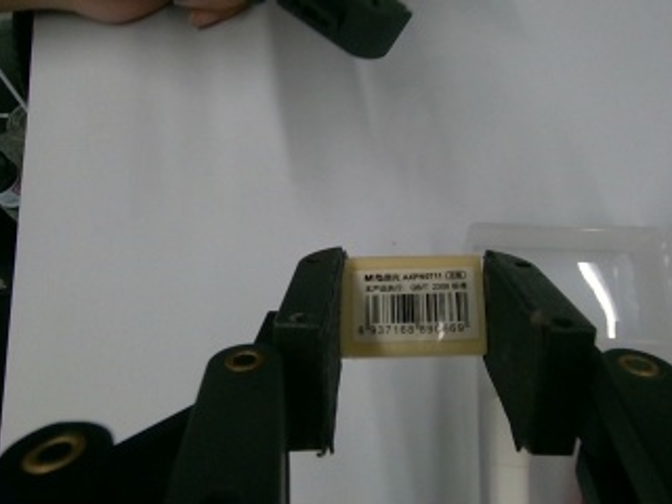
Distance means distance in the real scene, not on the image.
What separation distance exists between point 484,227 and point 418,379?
0.07m

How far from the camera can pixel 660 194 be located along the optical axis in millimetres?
186

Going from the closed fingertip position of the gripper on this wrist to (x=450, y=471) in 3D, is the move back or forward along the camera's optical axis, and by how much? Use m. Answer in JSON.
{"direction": "forward", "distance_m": 0.047}

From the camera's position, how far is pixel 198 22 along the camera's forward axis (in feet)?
0.79

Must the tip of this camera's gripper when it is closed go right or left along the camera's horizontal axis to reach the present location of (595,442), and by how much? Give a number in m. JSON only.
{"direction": "right", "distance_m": 0.020}

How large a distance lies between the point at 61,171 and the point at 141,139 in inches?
1.53

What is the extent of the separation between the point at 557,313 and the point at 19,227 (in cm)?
22.8

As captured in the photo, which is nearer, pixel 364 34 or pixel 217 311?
pixel 364 34

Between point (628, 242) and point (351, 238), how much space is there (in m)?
0.12

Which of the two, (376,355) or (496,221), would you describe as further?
(496,221)

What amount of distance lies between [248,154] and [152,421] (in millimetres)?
118

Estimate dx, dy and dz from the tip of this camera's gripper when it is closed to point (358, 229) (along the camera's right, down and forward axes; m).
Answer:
(-0.007, -0.016, 0.082)

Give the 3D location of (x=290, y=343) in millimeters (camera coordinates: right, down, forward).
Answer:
(-6, 13, 64)

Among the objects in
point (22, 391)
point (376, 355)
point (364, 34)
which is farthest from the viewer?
point (22, 391)

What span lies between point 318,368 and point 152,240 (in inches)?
6.22

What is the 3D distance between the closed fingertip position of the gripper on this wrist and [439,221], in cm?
8.7

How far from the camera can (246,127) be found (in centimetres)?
21.8

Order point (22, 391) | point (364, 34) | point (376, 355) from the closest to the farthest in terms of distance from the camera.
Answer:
1. point (376, 355)
2. point (364, 34)
3. point (22, 391)

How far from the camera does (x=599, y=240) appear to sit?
7.15 inches

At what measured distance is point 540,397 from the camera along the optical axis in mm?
62

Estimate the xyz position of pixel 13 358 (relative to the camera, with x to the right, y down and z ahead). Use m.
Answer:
(-0.128, 0.042, 0.191)

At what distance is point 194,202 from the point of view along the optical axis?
0.678ft

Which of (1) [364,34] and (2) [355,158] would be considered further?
(2) [355,158]

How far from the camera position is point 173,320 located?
0.619ft

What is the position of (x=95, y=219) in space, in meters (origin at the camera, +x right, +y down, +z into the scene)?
(-0.106, -0.014, 0.209)

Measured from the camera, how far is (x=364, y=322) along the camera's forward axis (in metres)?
0.09

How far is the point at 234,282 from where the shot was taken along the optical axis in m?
0.19
